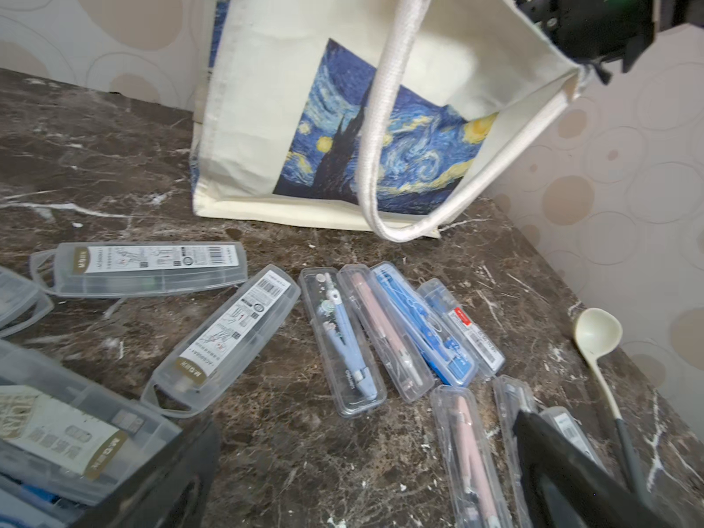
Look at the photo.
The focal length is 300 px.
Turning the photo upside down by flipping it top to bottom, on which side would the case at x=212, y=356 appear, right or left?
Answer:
left
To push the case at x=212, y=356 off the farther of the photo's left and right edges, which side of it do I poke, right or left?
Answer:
left
